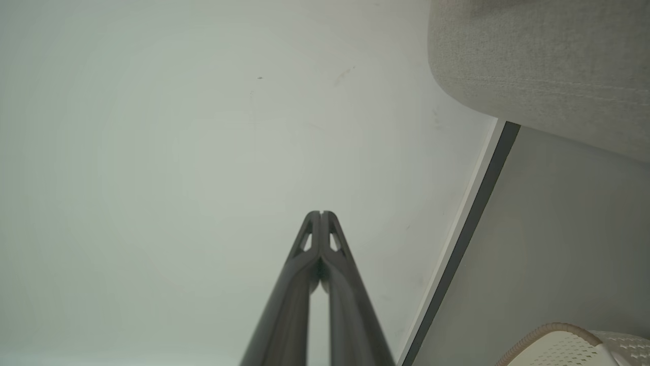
Question: Of the surface at (521, 108) and the surface at (201, 347), which has the smaller depth? Format: JSON
Answer: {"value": "surface at (521, 108)"}

Question: Camera-to-surface at (527, 313) range? Measure in inches. Format: JSON
Answer: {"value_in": 20.2}

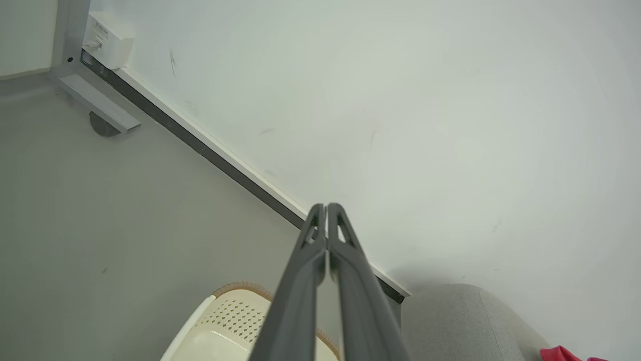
Question: Of the surface at (115, 294) and the surface at (470, 174), which has the smaller depth? Format: JSON
Answer: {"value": "surface at (115, 294)"}

Question: Camera-to-surface at (192, 241) range? Measure in inches. Format: JSON
Answer: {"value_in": 21.7}

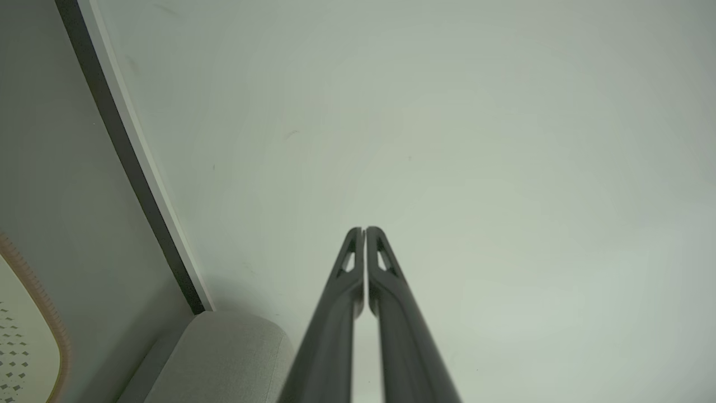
Question: Of the surface at (242, 314) and the surface at (415, 117), which has the smaller depth? Format: JSON
Answer: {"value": "surface at (415, 117)"}

Question: Camera-to-surface at (310, 296) range? Measure in inches. Format: JSON
Answer: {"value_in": 31.9}

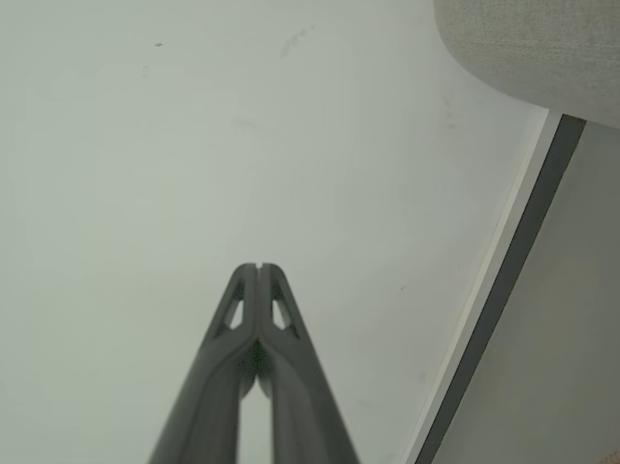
Question: Of the surface at (109, 443) and the surface at (32, 26), which has the smaller depth? Format: JSON
Answer: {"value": "surface at (32, 26)"}

Question: Camera-to-surface at (150, 17) range? Measure in inches. Format: JSON
Answer: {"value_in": 18.7}

